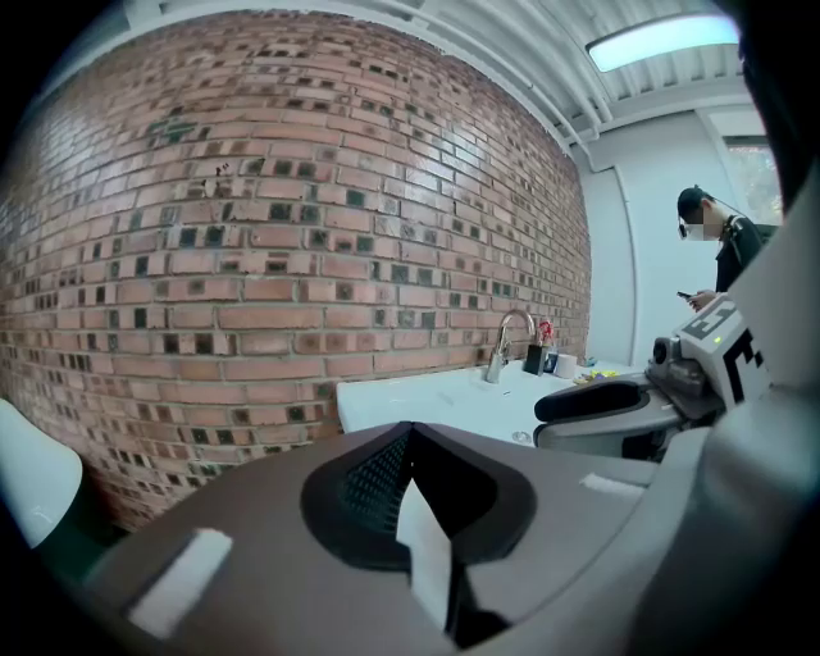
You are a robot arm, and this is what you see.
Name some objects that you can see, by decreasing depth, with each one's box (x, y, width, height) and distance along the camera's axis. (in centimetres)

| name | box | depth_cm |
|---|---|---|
| white cup | [555, 354, 22, 25] | 69.4 |
| silver faucet | [484, 309, 52, 75] | 61.6 |

